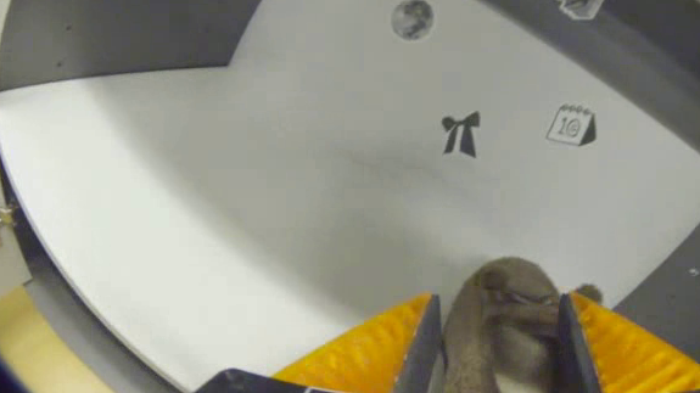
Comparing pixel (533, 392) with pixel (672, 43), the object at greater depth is pixel (672, 43).
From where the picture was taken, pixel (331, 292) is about 23.7 cm away.
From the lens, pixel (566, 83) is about 26.3 cm away.
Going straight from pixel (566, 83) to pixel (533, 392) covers 26.5 cm.
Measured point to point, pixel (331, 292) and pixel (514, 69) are 23.7 cm apart.
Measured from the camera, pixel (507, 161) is 30.8 cm away.
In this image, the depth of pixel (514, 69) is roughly 28.0 cm.
